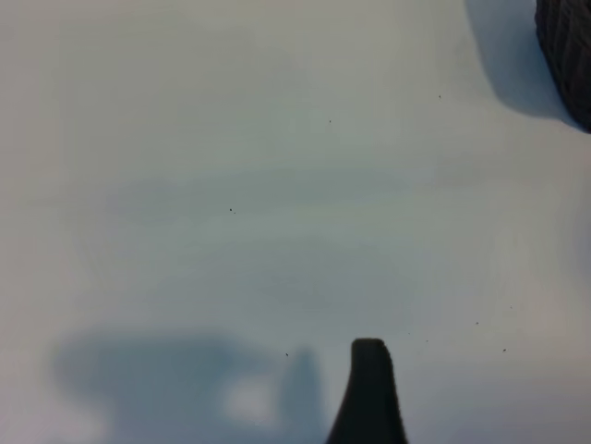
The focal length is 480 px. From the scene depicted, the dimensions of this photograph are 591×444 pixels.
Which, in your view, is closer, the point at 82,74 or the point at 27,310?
the point at 27,310

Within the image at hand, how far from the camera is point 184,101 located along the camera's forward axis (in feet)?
1.17

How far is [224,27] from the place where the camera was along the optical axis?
15.54 inches

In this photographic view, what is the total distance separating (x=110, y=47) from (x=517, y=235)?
334 millimetres

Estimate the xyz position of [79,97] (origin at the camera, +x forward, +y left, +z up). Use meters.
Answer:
(0.360, 0.166, 0.084)

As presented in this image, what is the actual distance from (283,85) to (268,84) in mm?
12

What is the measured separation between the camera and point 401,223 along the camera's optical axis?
30.7 cm

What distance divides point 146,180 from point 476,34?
0.918ft

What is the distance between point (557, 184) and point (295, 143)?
0.18 metres

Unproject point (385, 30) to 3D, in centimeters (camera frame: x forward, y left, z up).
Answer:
(38.9, -6.8, 14.6)

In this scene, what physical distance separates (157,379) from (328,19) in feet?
0.99

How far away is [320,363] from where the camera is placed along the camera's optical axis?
265 mm

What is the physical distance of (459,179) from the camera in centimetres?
32.2

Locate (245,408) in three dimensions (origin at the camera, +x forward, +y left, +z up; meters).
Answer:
(0.254, 0.030, -0.105)

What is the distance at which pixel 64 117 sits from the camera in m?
0.35

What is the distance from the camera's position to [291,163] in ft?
1.08

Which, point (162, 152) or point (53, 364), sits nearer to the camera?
point (53, 364)

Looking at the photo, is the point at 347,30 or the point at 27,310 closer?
the point at 27,310

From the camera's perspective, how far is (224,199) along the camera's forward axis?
0.32 meters

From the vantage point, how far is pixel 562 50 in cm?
32.6

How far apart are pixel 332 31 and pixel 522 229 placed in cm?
21.3
